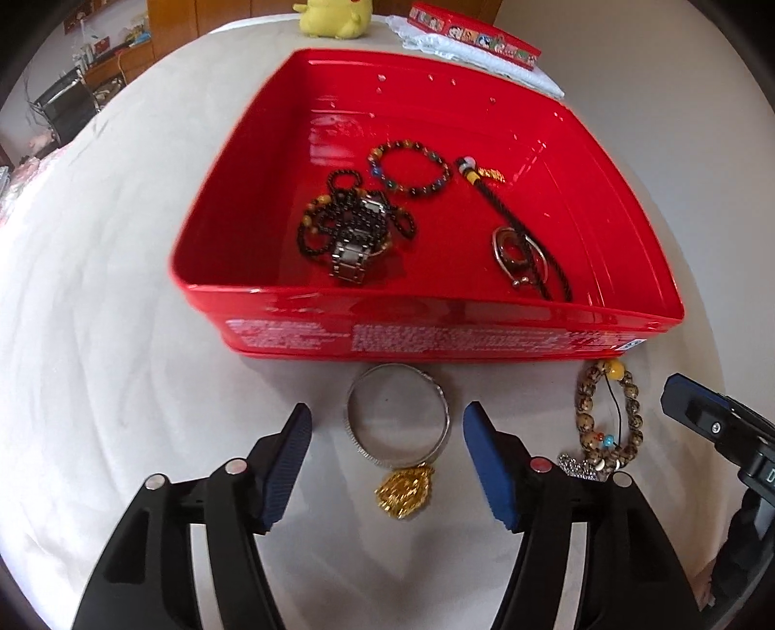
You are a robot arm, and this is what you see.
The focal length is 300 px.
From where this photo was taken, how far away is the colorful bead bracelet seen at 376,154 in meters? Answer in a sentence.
The depth is 0.188m.
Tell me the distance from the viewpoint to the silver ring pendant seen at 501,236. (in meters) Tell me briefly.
Maybe 0.176m.
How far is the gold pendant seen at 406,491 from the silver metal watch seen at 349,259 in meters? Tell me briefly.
~0.109m
